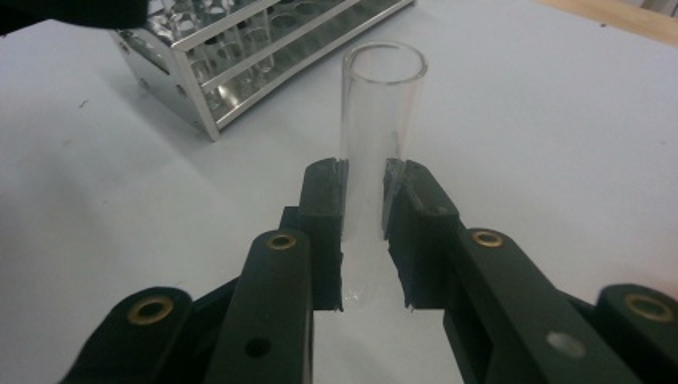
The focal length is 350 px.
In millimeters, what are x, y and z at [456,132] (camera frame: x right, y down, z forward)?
(81, -41, 237)

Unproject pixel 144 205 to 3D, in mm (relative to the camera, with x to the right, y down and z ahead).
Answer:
(-117, 8, 210)

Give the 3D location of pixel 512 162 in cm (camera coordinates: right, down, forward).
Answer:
(11.1, -1.9, 22.0)

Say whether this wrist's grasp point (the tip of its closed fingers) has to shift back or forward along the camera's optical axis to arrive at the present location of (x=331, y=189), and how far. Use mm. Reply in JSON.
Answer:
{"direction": "back", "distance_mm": 27}

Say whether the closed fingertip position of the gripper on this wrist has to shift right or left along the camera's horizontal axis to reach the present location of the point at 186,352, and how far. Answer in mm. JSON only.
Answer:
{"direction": "left", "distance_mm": 34}

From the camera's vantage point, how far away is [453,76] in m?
0.273

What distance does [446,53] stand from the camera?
0.289m

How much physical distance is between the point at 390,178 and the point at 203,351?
2.05 inches

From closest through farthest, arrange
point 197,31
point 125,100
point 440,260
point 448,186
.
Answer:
1. point 440,260
2. point 197,31
3. point 448,186
4. point 125,100

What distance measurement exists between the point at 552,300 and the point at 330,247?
0.042 metres

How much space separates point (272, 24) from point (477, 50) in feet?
0.561

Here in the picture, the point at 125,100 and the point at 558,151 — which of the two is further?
the point at 125,100

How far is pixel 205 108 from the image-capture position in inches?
8.58

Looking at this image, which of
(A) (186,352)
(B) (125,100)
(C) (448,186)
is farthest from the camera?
(B) (125,100)

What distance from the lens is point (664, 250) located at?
0.597 ft

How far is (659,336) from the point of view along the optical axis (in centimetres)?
5.2

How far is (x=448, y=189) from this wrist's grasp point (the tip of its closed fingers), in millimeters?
113

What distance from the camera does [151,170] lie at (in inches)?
8.89

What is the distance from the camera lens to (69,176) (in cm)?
22.5

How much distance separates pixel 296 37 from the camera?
0.243 meters

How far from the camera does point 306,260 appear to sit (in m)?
0.067

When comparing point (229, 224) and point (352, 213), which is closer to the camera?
point (352, 213)

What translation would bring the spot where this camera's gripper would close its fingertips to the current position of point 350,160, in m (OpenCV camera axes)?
(-0.006, -0.014, -0.032)

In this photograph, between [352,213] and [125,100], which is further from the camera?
[125,100]

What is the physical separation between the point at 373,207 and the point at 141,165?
199 mm

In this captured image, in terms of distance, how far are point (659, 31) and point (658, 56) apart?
8.9cm

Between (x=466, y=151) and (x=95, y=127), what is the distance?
263 mm
